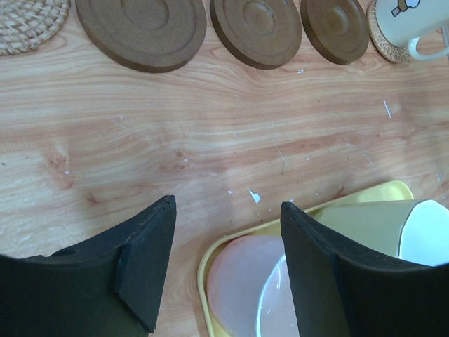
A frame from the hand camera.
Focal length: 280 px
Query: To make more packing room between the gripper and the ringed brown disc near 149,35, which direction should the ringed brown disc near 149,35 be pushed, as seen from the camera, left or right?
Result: left
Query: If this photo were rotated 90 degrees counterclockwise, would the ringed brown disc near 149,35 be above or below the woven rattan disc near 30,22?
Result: above
